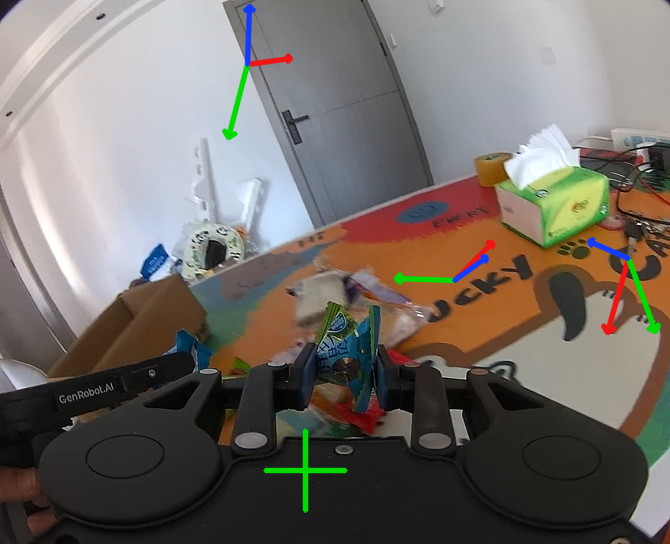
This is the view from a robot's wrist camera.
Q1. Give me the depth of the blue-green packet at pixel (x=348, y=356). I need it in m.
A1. 0.12

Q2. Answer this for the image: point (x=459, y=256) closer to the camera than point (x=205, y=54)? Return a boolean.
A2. True

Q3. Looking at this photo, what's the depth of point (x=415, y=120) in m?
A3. 1.80

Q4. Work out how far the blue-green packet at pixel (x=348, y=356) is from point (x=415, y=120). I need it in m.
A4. 2.02

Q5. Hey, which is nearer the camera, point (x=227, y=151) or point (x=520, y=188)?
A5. point (x=520, y=188)

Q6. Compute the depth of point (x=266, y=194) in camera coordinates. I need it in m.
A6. 1.92

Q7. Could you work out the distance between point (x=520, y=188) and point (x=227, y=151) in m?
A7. 1.86

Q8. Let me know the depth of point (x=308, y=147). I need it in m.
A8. 1.83

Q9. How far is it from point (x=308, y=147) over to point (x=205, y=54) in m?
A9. 0.95

